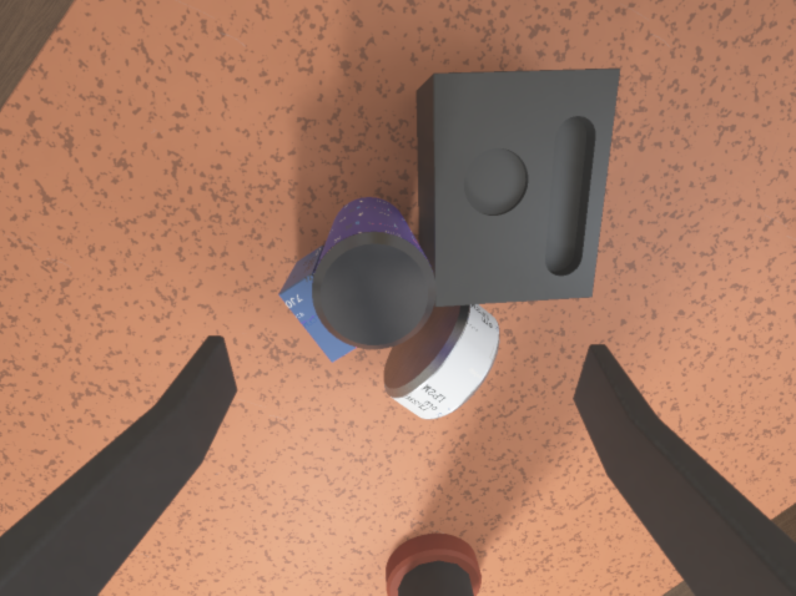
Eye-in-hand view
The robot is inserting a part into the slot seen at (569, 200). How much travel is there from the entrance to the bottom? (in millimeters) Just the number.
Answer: 10
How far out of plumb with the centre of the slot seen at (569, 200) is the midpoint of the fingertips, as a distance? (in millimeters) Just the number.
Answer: 106
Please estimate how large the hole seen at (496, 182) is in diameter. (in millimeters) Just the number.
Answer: 35
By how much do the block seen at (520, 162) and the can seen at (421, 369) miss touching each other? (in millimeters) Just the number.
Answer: 4
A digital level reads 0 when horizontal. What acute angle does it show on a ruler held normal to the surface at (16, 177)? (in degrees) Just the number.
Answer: 90
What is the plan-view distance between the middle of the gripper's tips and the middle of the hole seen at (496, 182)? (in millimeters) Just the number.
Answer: 73
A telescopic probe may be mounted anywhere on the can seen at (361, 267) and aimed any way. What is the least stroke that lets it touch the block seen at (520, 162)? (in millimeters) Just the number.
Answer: 9
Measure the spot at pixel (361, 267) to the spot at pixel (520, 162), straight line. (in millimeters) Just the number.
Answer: 115
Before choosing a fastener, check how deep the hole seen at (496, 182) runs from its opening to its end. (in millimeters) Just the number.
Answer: 4
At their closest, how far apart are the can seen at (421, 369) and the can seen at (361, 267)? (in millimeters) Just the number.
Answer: 38
